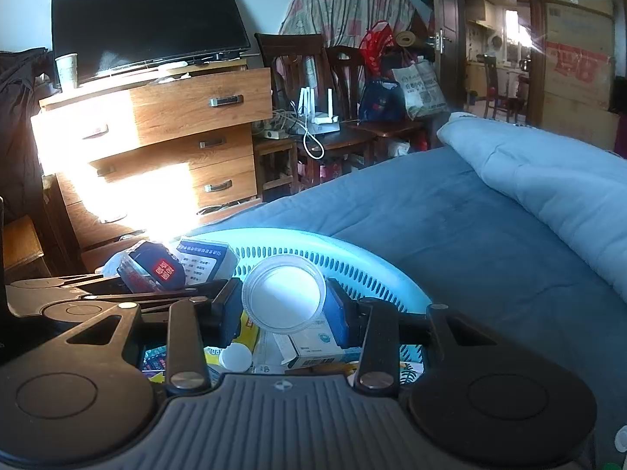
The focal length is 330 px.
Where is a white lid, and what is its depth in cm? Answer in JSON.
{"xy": [284, 291], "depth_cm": 13.3}
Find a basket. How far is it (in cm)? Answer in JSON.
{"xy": [358, 269], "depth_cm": 38.3}
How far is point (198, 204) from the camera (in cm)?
132.3
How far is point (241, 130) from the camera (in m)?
1.30
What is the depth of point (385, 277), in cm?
35.4
